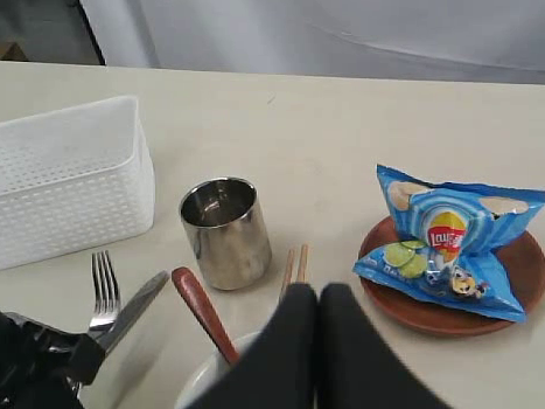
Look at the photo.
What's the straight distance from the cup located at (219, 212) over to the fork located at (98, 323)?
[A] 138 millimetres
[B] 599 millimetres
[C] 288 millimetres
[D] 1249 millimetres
[A]
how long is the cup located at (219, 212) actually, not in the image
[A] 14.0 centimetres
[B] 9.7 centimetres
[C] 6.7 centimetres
[B]
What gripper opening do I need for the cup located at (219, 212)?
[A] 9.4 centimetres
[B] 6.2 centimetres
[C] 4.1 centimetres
[B]
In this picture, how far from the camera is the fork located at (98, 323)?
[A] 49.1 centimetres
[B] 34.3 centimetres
[A]
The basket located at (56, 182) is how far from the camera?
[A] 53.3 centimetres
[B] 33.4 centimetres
[A]
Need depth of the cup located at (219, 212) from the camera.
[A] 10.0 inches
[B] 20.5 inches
[B]
